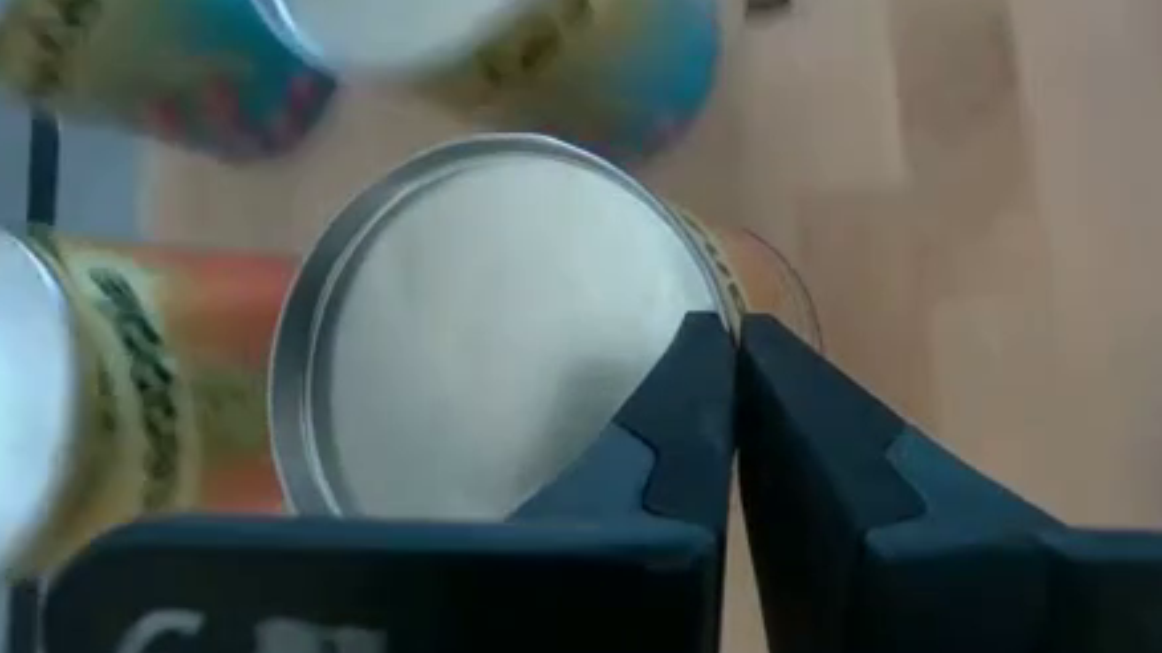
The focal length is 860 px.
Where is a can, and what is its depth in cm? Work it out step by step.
Position in the image: (38, 370)
Edges: (36, 574), (51, 234)
Span in the image = √((51 - 36)² + (574 - 234)²) = 340 px
Physical span ≈ 6.1 cm
Depth = focal length · physical span / span in the image = 860 · 6.1 / 340 = 15.4 cm
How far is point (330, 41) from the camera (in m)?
0.148
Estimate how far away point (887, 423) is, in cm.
7.4
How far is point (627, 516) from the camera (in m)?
0.059
